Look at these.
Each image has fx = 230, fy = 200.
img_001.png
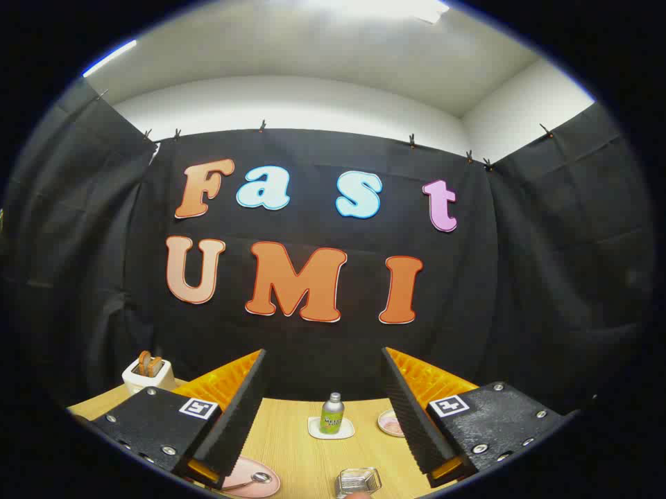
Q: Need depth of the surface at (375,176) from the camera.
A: 86.5 centimeters
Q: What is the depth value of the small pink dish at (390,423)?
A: 49.4 centimeters
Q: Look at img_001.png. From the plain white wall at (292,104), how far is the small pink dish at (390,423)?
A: 196.8 centimeters
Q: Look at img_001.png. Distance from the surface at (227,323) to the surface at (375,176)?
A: 87.2 centimeters
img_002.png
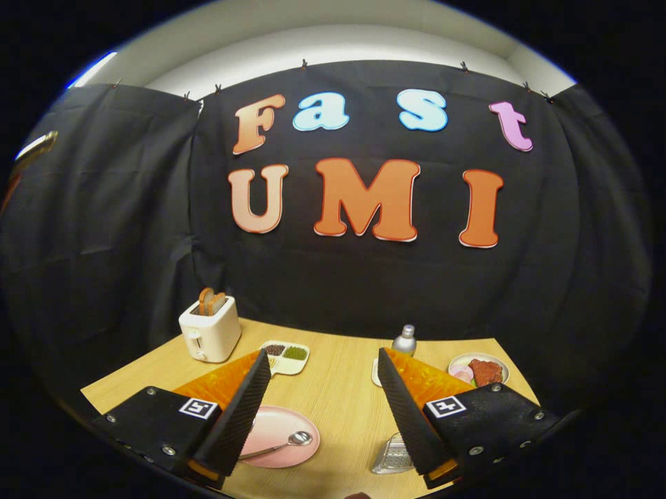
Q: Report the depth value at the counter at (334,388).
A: 46.5 centimeters
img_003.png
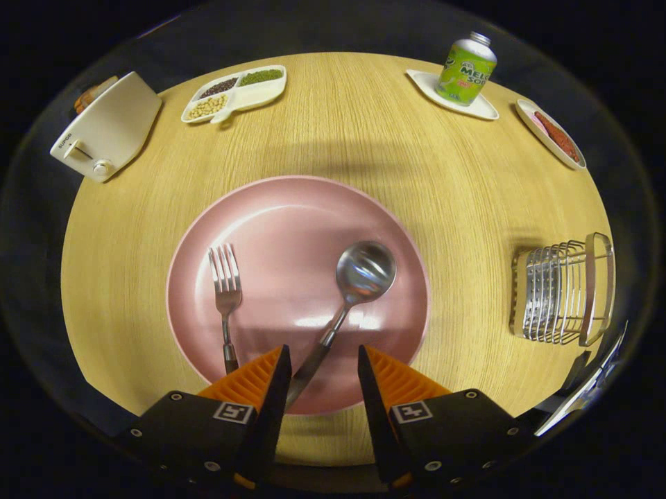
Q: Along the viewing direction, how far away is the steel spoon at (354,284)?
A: 16.2 centimeters
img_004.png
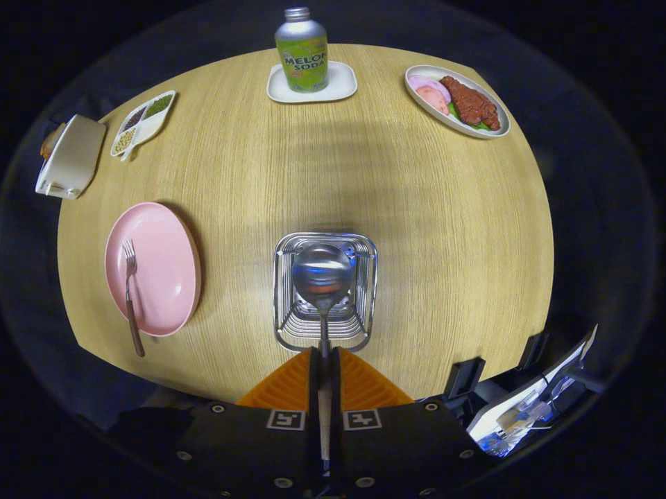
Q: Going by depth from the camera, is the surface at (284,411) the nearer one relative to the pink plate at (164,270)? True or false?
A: True
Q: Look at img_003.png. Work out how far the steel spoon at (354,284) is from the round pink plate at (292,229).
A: 7.5 centimeters
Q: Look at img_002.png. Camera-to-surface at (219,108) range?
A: 82.5 centimeters
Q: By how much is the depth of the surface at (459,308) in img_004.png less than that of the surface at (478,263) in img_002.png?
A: 37.7 centimeters
